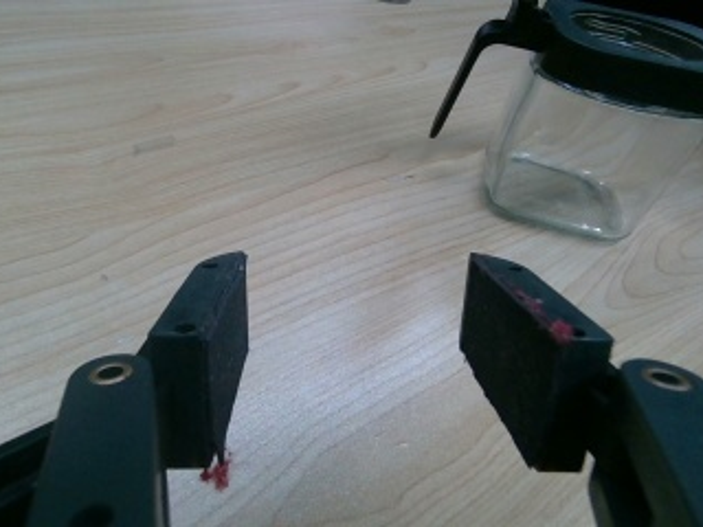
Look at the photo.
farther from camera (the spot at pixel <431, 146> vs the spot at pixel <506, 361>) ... the spot at pixel <431, 146>
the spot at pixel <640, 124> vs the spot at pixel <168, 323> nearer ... the spot at pixel <168, 323>
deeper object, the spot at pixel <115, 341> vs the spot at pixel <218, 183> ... the spot at pixel <218, 183>
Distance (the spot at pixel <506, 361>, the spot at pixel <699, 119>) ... 0.164 meters
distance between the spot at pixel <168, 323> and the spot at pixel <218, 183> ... 0.158 meters
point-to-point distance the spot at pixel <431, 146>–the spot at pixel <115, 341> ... 0.201 meters
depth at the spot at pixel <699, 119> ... 0.191 meters
